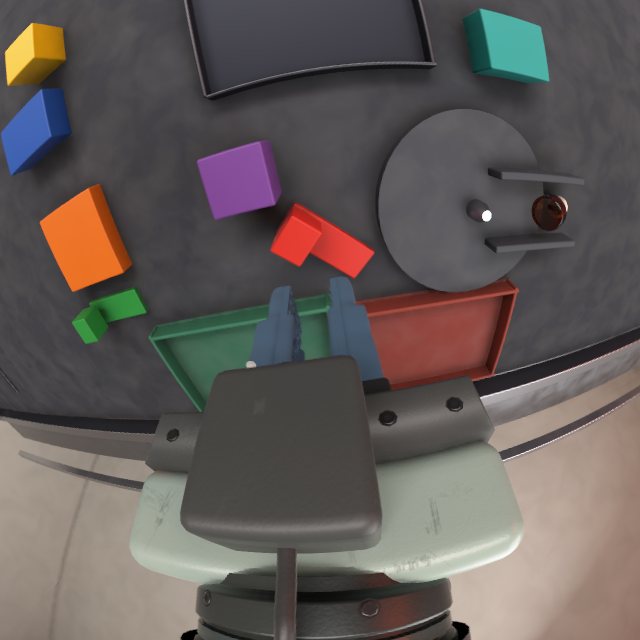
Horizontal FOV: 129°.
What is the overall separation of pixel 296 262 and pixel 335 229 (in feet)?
0.181

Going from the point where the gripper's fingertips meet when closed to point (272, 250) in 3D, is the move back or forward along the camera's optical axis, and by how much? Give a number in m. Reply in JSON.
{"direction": "forward", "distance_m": 0.059}

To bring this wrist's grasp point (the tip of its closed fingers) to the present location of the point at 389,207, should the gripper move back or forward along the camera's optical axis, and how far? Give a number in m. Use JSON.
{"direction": "forward", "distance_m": 0.073}

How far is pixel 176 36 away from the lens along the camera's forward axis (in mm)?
134

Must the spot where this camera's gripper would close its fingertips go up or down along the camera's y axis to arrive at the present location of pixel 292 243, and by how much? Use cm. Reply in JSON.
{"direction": "up", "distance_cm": 5.0}

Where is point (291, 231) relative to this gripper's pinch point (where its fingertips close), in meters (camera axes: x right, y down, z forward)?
(-0.019, -0.058, 0.051)

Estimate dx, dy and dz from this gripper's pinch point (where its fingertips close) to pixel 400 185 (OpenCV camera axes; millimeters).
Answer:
(72, -106, 61)

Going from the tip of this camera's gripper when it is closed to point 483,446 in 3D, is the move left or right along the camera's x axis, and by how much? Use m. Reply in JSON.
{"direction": "right", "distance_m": 0.041}

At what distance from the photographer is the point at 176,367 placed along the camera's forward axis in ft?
1.122

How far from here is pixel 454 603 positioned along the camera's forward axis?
104.1 centimetres

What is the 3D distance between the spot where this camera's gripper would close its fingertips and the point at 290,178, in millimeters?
136

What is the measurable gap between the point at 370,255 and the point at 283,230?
0.315 feet

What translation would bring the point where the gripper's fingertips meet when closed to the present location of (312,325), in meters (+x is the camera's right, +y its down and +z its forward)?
(-0.005, 0.016, 0.162)

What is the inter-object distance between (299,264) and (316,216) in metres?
0.052

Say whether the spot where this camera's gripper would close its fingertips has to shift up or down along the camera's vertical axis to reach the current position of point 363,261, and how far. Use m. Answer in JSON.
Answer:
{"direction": "up", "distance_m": 0.047}

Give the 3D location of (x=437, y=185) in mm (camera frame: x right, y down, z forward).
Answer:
(103, -118, 216)

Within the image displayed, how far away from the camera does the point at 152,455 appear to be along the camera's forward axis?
6.6cm

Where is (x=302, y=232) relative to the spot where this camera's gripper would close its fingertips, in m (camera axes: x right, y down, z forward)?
(-0.010, -0.057, 0.051)

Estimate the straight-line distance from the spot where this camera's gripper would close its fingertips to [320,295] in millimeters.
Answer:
141

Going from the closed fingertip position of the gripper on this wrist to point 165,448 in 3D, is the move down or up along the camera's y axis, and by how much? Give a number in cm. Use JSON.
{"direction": "down", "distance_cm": 4.6}
